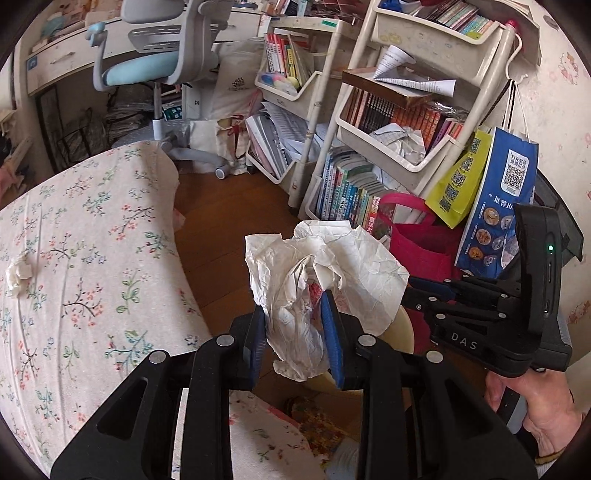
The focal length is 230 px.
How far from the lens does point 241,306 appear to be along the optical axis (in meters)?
0.612

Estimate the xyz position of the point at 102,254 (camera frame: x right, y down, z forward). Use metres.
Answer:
(-0.192, 0.014, 0.168)

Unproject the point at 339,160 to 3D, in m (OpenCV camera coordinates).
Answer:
(0.140, -0.247, 0.668)

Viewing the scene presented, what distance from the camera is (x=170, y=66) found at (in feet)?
1.360

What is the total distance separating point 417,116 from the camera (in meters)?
0.420

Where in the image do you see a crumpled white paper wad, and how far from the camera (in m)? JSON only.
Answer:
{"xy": [325, 270], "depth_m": 0.121}

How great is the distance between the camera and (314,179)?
70.2cm

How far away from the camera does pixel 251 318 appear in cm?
9.6

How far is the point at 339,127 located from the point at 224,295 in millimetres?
568

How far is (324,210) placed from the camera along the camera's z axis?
29.10 inches

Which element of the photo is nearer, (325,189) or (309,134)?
(309,134)

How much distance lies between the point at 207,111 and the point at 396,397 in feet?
3.411

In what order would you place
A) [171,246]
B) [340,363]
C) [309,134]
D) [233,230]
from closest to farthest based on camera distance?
[340,363], [171,246], [309,134], [233,230]

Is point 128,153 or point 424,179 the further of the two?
point 424,179

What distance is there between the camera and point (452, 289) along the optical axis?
0.558 feet

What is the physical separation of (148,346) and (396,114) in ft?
2.065

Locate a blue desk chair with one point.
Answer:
[155, 67]

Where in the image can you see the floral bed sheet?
(92, 240)

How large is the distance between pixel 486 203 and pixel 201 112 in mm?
1099

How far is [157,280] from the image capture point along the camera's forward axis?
0.166 metres
